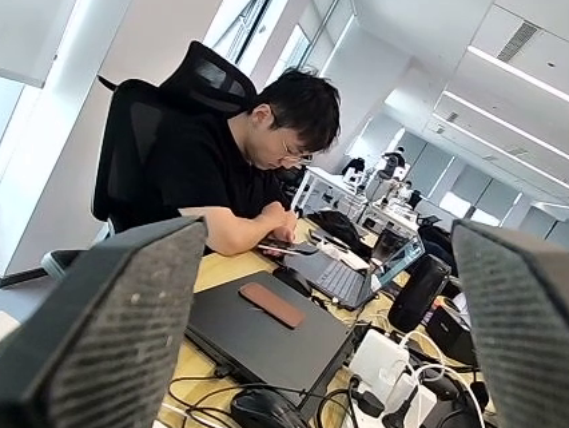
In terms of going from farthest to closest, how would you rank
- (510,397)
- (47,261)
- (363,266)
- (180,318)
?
1. (363,266)
2. (47,261)
3. (180,318)
4. (510,397)

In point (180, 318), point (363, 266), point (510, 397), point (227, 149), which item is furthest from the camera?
point (363, 266)

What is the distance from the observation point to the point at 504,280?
7.0 centimetres

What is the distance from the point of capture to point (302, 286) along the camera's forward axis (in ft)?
3.117

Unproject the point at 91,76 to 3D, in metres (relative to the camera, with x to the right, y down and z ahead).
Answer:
(-0.593, -0.425, 1.344)

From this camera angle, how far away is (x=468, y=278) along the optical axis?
3.37 inches

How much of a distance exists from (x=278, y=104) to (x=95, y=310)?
938mm

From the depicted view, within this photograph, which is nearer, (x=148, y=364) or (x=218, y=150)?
(x=148, y=364)

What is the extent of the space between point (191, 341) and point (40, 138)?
3.763ft

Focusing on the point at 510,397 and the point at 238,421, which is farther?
the point at 238,421

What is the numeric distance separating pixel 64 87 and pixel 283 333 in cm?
114.3

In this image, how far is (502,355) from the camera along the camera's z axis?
71 mm

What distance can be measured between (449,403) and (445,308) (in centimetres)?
50.0

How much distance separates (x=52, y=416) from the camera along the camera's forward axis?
0.179ft

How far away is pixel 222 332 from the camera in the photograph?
0.611 m

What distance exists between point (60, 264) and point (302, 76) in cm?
65.2

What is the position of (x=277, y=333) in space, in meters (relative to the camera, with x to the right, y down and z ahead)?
(-0.011, 0.200, 0.681)

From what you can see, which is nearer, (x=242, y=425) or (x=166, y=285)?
(x=166, y=285)

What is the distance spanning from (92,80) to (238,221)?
2.427 ft

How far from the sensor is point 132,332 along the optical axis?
0.071m

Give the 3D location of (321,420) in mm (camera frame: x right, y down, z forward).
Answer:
(50, 280, 544)

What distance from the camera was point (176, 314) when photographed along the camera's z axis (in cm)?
8.6

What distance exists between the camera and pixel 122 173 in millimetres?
962
